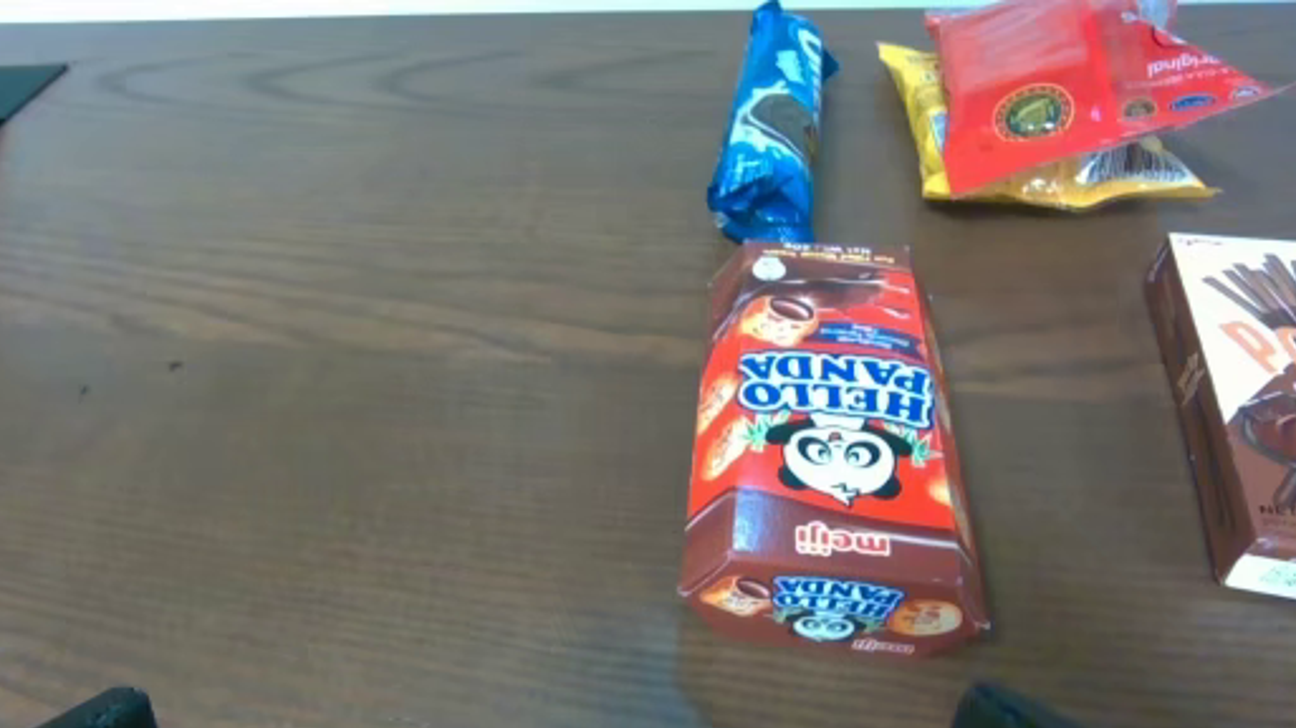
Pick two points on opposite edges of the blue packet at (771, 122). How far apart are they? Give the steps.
True span ≈ 4.2 cm
Endpoints: (730, 117), (820, 129)
Span in the image = sqrt((820 - 730)^2 + (129 - 117)^2) = 91 px
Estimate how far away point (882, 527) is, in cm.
21.2
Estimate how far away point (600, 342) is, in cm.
33.1
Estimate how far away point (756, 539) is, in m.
0.212
